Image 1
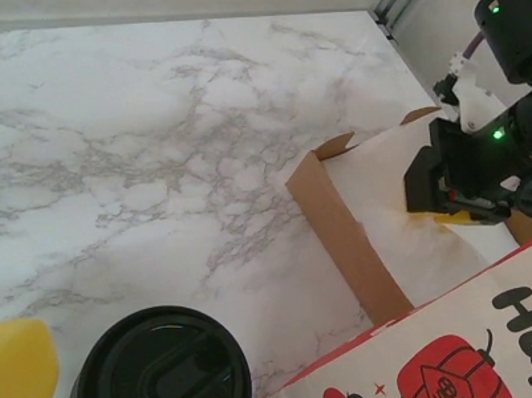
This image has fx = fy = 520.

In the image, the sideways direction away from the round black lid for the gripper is right.
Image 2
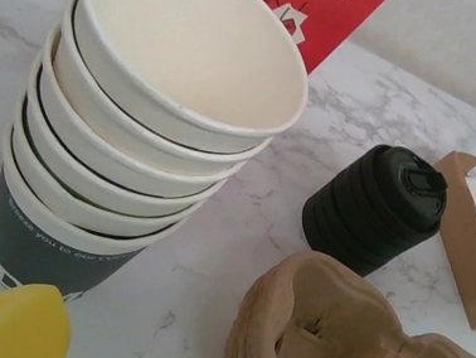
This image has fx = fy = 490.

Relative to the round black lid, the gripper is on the left.
